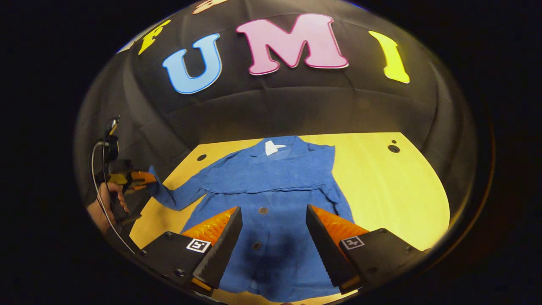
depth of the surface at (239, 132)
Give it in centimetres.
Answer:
Close to 65.4 centimetres.
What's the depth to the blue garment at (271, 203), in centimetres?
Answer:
Roughly 32.7 centimetres from the viewpoint.
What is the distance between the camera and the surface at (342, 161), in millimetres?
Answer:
387 millimetres from the camera.
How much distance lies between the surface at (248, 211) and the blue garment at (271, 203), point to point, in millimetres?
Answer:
It comes to 63 millimetres.
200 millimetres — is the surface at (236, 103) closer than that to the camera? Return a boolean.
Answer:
false
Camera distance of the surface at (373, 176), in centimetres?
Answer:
It's 30.2 centimetres away.
